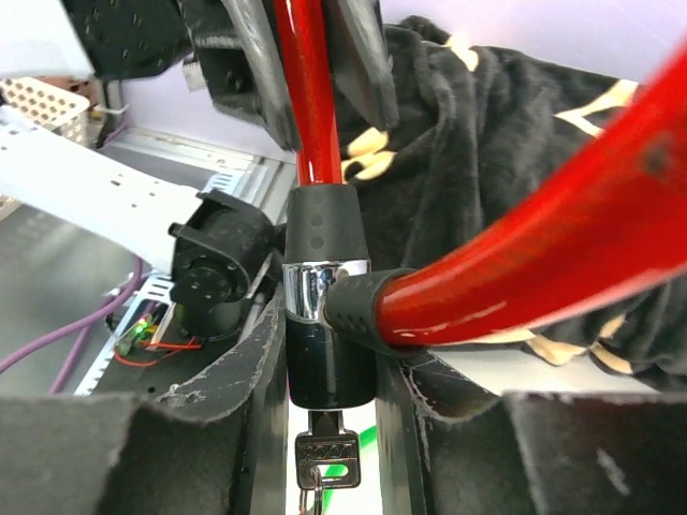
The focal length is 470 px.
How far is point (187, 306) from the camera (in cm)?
39.5
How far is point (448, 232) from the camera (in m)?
0.409
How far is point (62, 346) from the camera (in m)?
0.428
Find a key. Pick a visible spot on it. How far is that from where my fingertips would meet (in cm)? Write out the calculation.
Where the fingertips would meet: pixel (335, 311), depth ≈ 15.0 cm
Key: pixel (327, 444), depth ≈ 12.3 cm
Forward = object depth - fingertip depth = 12.3 - 15.0 = -2.7 cm
Right of the fingertips ≈ -0.2 cm
Down from the fingertips ≈ 3.3 cm
Straight-line distance = √(forward² + right² + down²) = √((-2.7)² + (-0.2)² + 3.3²) = 4.3 cm
